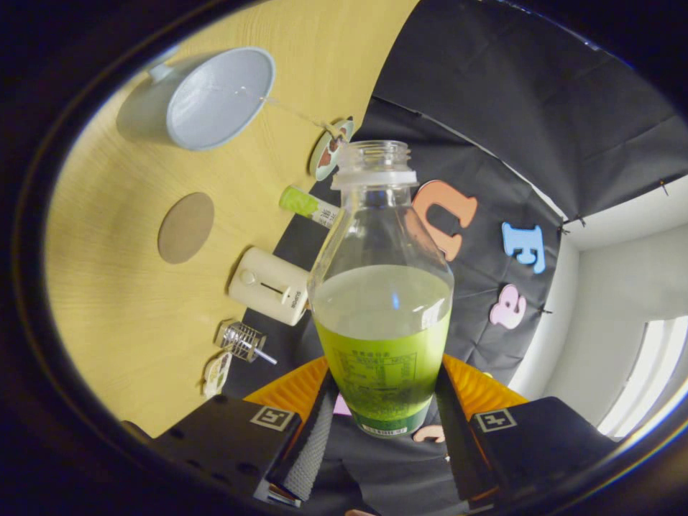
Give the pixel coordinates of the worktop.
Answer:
[110, 301]

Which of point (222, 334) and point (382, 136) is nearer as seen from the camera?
point (222, 334)

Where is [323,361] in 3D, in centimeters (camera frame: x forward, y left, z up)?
(12.6, 1.5, -7.0)

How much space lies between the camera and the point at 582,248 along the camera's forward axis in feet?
4.086

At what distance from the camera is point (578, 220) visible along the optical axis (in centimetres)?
99.5

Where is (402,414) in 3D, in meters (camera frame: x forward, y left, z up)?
(0.096, -0.026, -0.099)

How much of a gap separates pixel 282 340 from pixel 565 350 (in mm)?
2046

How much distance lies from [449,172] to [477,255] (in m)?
0.427

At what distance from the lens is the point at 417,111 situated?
79.3 cm

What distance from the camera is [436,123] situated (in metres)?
0.815

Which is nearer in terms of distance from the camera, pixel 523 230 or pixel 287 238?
pixel 287 238

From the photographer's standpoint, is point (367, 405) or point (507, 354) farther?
point (507, 354)

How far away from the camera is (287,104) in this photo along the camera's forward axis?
1.058 feet

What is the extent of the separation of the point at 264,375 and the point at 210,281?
0.476 meters

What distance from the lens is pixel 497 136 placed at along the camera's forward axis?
2.431 feet

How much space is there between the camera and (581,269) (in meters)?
1.230

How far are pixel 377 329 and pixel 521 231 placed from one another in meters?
1.210

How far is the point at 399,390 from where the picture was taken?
8.7cm
